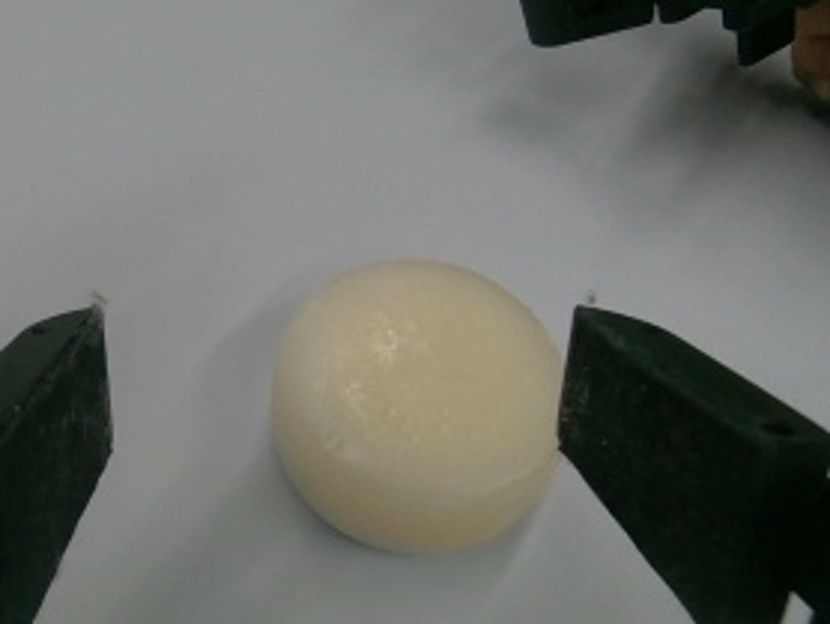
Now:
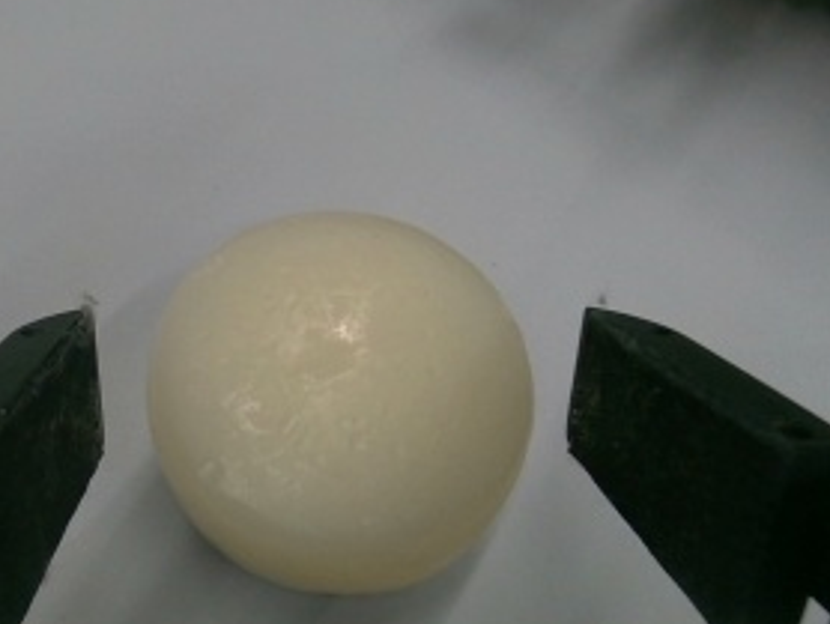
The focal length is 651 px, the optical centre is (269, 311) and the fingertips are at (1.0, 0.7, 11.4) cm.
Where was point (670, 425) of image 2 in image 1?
[656, 422]
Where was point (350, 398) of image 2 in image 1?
[434, 395]
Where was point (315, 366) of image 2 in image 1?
[407, 371]
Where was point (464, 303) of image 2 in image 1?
[515, 326]
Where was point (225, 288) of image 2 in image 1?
[336, 312]
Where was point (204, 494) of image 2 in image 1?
[326, 461]
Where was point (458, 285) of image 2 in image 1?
[509, 312]
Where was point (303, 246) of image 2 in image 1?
[390, 282]
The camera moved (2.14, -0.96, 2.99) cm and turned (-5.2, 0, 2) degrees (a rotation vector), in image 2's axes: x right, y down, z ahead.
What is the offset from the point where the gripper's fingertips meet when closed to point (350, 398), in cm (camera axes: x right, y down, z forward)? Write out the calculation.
In image 1: (434, 395)
Lens distortion: small
Corrected for the turn = (434, 395) rotated by (5.2, 0, -2) degrees = (435, 330)
Disparity in x = 435 - 350 = 85 px
Pixels from centre = 435 - 269 = 166 px
Depth = (focal length * move right - pixels from centre * move ahead) / disparity = (651 * 2.14 - 166 * 2.99) / 85 = (1393.14 - 496.34) / 85 = 896.8 / 85 = 10.6 cm
Right of the camera = (x - centre x) * depth / focal length = (350 - 269) * 10.6 / 651 = 1.3 cm
Down from the camera = (y - centre y) * depth / focal length = (398 - 311) * 10.6 / 651 = 1.4 cm
From the fingertips = (right, down, depth) - fingertips = (1.3, 1.4, 10.6) - (1.0, 0.7, 11.4) = (0.3, 0.7, -0.8) cm
If I closed now, would that point be between the fingertips? yes
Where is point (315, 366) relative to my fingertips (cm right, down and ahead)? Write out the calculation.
In image 1: (407, 371)
Lens distortion: small
Corrected for the turn = (407, 371) rotated by (5.2, 0, -2) degrees = (407, 307)
Disparity in x = 407 - 315 = 92 px
Pixels from centre = 407 - 269 = 138 px
Depth = (focal length * move right - pixels from centre * move ahead) / disparity = (651 * 2.14 - 138 * 2.99) / 92 = (1393.14 - 412.62) / 92 = 980.52 / 92 = 10.7 cm
Right of the camera = (x - centre x) * depth / focal length = (315 - 269) * 10.7 / 651 = 0.8 cm
Down from the camera = (y - centre y) * depth / focal length = (366 - 311) * 10.7 / 651 = 0.9 cm
From the fingertips = (right, down, depth) - fingertips = (0.8, 0.9, 10.7) - (1.0, 0.7, 11.4) = (-0.2, 0.2, -0.7) cm
If I closed now, would that point be between the fingertips? yes
